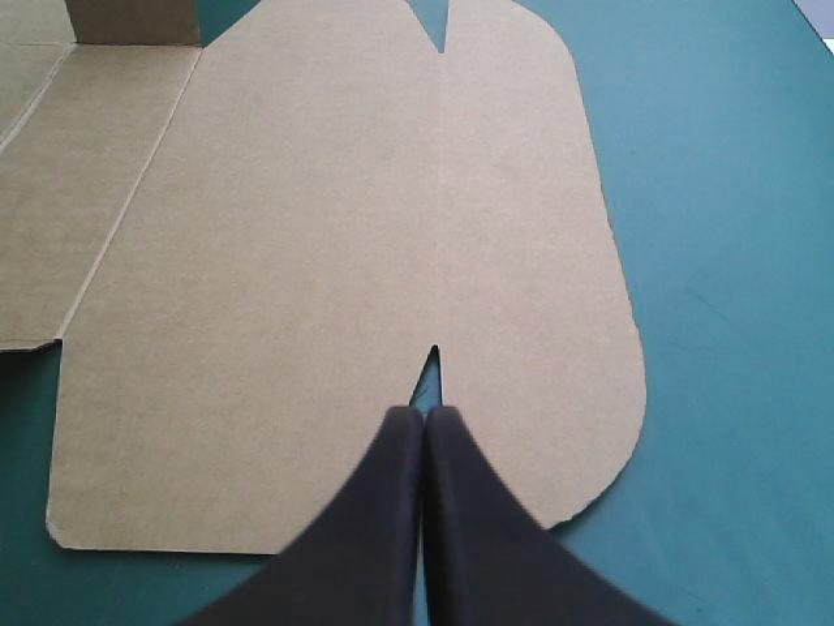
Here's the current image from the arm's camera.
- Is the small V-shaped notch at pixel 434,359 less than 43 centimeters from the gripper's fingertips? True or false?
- true
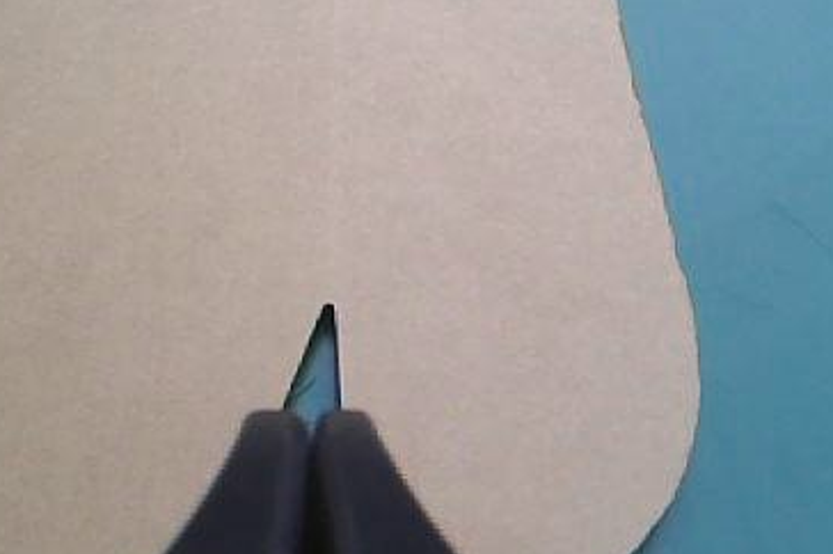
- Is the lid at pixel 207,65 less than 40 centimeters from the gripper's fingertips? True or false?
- true
